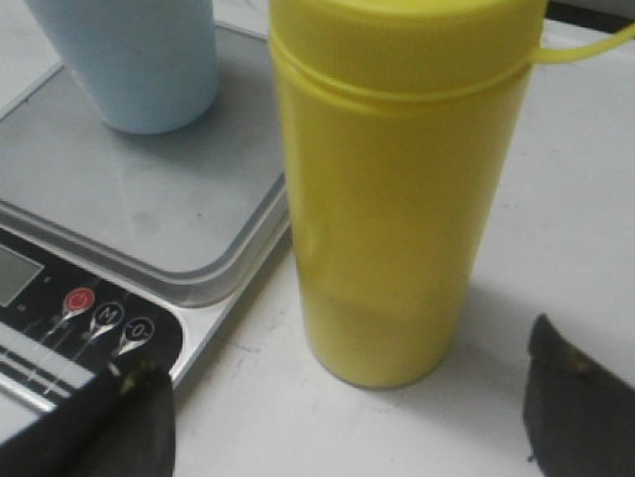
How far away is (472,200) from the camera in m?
0.158

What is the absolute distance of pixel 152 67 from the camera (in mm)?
236

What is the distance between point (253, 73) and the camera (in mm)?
299

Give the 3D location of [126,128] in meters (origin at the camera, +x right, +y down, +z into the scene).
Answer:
(-0.083, -0.048, 0.266)

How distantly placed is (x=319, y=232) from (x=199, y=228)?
0.274 ft

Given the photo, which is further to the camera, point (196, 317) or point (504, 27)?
point (196, 317)

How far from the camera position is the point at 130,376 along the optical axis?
0.100 meters

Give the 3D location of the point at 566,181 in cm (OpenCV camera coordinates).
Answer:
(12.5, -2.9, 30.3)

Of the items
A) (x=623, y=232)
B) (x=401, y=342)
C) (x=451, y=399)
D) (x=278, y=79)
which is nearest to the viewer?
(x=278, y=79)

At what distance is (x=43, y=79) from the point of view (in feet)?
0.988

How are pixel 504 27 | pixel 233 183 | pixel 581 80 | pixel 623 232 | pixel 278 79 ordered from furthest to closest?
pixel 581 80 → pixel 623 232 → pixel 233 183 → pixel 278 79 → pixel 504 27

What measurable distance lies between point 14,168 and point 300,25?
0.192 metres

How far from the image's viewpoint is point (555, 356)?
102 millimetres

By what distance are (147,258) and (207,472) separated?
0.082 metres

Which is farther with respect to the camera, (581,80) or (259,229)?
(581,80)

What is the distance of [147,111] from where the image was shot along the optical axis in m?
0.255

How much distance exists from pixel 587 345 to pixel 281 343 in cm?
12.5

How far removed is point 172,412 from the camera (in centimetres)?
11.8

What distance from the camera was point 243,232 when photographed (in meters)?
0.242

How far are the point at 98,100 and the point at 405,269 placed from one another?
158mm

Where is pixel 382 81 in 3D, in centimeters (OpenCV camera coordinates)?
(1.3, -3.2, 12.1)

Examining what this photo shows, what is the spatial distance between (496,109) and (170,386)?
8.9 centimetres

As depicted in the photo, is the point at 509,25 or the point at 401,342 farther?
the point at 401,342
